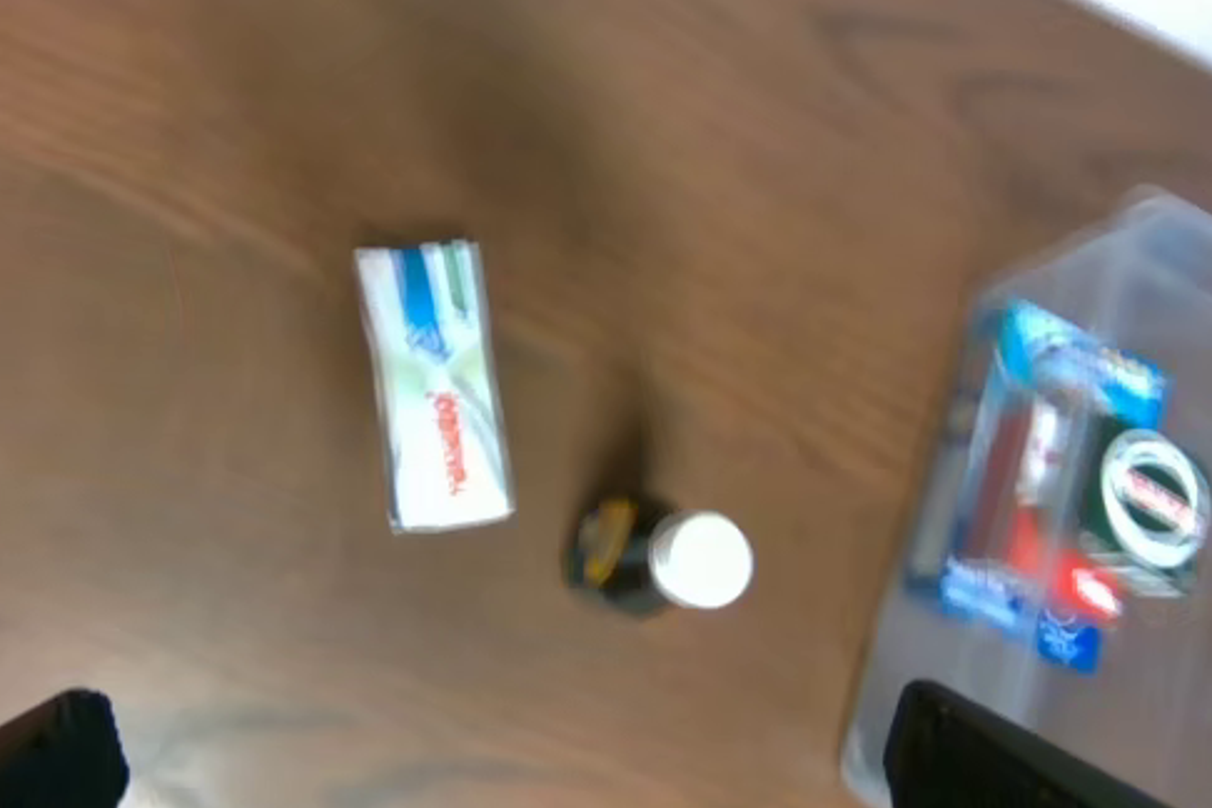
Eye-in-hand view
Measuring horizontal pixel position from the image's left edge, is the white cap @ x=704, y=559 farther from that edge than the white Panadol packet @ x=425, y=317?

yes

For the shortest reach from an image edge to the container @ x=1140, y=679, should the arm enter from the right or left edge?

right

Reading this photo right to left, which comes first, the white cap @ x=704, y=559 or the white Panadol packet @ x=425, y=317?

the white cap

